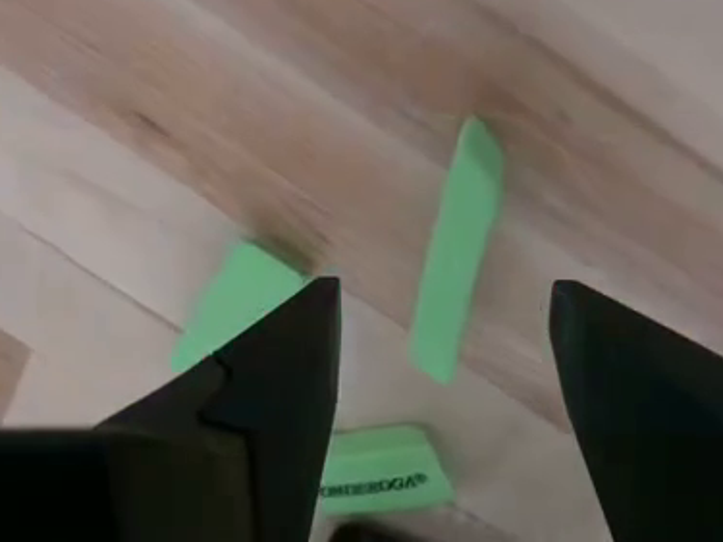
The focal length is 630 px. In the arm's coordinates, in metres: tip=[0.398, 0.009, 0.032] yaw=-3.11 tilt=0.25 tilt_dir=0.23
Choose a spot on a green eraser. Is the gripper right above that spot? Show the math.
Green eraser: pixel (475, 174)
Spot straight below the gripper: (469, 228)
Offset right in the picture ~ 0.000 m
Offset up in the picture ~ 0.011 m
Picture right, in the arm's axes = (cos(yaw), sin(yaw)) = (cos(-3.11), sin(-3.11)) = (-1.000, -0.032)
Picture up, in the arm's axes = (-sin(yaw), cos(yaw)) = (0.032, -1.000)
Move = offset right * picture right + offset up * picture up = 0.000 * (-1.000, -0.032) + 0.011 * (0.032, -1.000) = (0.000, -0.011) m
Goal = tip + move = (0.398, 0.009) + (0.000, -0.011) = (0.398, -0.002) m
Length of the move = sqrt(0.000**2 + (-0.011)**2) = 0.011 m
Lined up (within 0.02 m)? 0.011 < 0.02, so yes
